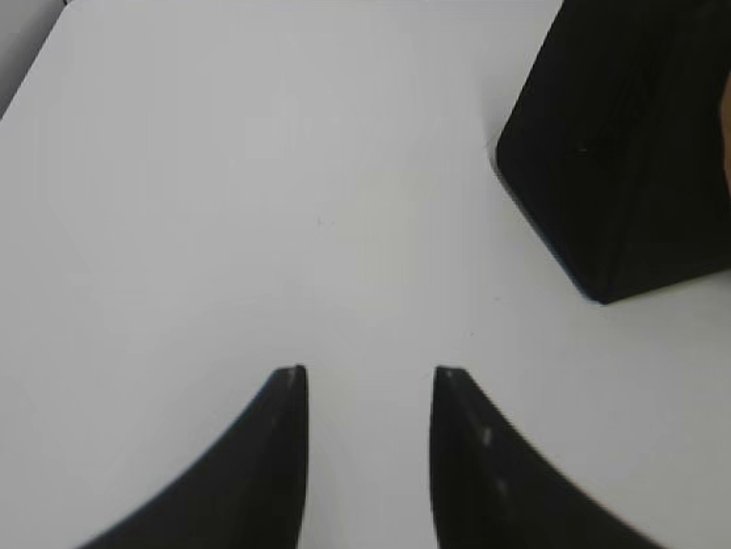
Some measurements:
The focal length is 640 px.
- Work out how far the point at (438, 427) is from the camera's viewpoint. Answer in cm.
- ~10.7 cm.
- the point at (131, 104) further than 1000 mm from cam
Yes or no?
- No.
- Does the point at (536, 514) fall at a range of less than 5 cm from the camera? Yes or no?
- No.
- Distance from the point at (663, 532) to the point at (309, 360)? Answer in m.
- ~0.214 m.
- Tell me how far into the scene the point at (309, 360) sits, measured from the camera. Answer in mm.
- ~403 mm.
